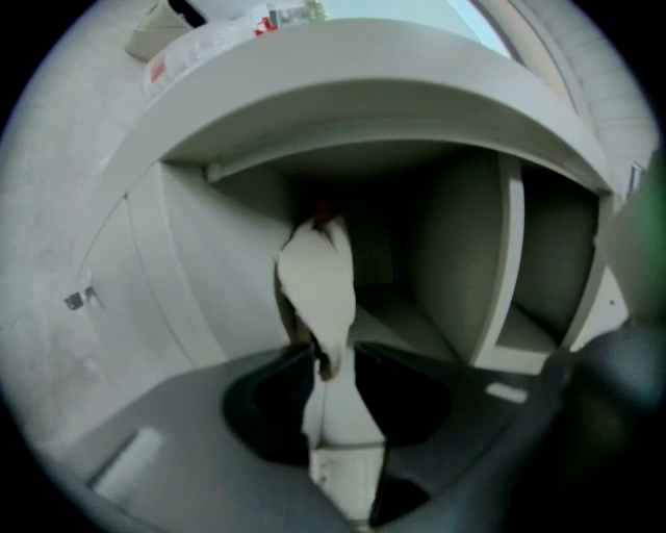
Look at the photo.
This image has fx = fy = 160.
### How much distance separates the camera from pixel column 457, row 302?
0.192 meters.

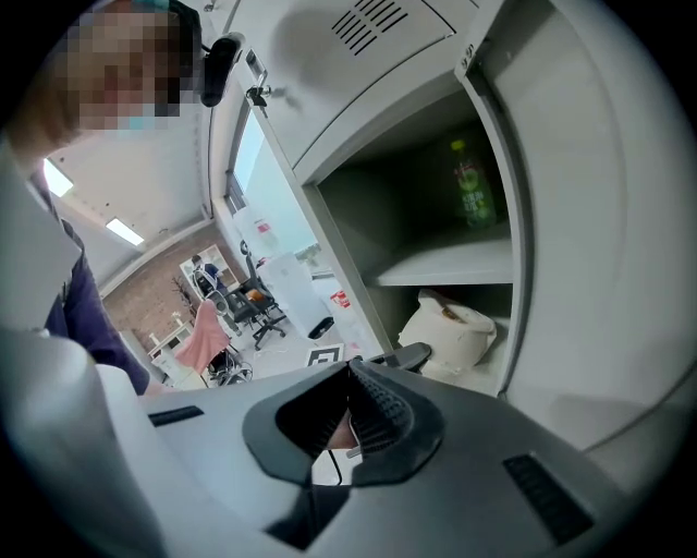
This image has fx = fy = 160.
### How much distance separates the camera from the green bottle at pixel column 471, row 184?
0.252 meters.

